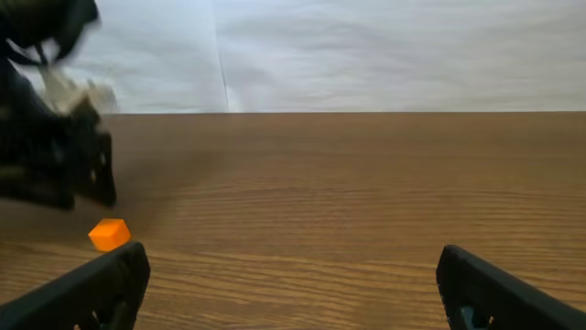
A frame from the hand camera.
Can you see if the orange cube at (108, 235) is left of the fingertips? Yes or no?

Yes.

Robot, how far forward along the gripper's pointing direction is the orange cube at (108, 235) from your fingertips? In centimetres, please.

17.3

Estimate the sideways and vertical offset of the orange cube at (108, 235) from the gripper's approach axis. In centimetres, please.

20.2 left, 14.3 down

